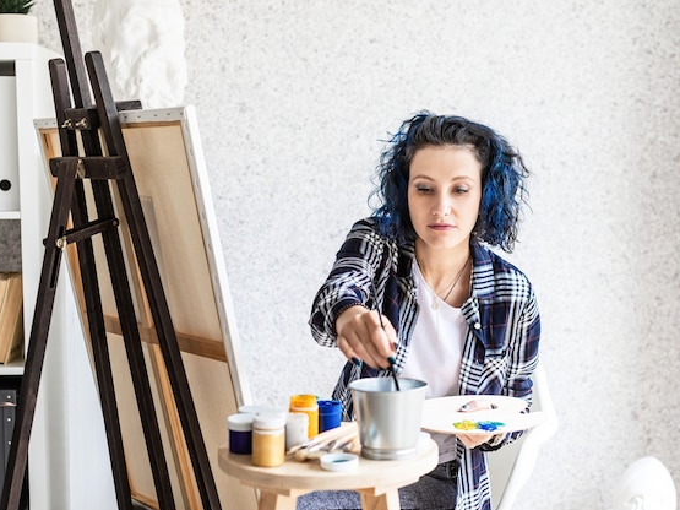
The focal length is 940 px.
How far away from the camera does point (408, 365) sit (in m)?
1.88

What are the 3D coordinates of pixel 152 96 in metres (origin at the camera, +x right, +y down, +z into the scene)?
(-0.43, -0.37, 2.19)

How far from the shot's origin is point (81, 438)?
2.44m

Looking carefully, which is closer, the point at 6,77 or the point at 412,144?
the point at 412,144

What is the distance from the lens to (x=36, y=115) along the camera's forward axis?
2335mm

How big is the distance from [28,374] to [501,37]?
1.69m

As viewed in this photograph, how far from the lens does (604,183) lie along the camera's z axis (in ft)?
8.99

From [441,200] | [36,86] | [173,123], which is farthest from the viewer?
[36,86]

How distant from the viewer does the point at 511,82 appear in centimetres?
269

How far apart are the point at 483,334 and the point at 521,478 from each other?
381mm

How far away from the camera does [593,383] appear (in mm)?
2790

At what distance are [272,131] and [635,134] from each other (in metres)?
1.05

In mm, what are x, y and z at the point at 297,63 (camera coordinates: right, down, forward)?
(-121, -539, 2655)

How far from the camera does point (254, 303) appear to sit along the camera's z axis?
8.89 ft

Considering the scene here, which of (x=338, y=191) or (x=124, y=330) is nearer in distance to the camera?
(x=124, y=330)

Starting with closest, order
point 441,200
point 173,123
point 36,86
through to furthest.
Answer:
1. point 173,123
2. point 441,200
3. point 36,86

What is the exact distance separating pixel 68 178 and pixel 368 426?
69cm

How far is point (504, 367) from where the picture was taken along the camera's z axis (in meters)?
1.88

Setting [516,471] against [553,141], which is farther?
[553,141]

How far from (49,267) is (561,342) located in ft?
5.39

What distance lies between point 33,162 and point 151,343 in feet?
2.34

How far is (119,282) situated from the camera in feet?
5.66

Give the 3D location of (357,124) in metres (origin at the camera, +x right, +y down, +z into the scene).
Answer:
(0.05, -0.37, 2.67)
